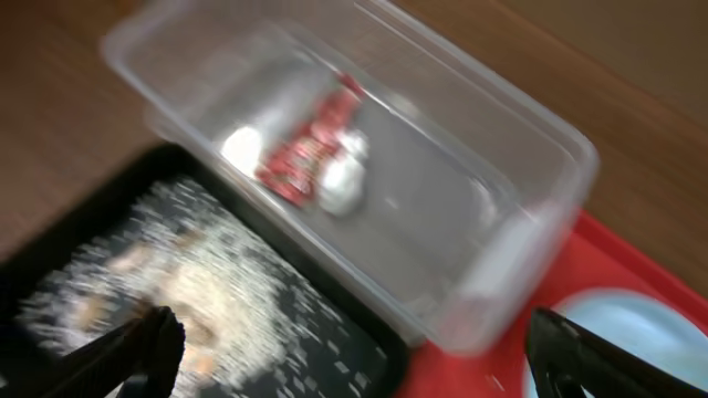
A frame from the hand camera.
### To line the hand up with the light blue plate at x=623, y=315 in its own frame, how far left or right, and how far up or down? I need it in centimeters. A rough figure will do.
It's 23 centimeters to the right and 15 centimeters down.

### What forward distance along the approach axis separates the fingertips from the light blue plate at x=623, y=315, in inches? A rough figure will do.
Still 6 inches.

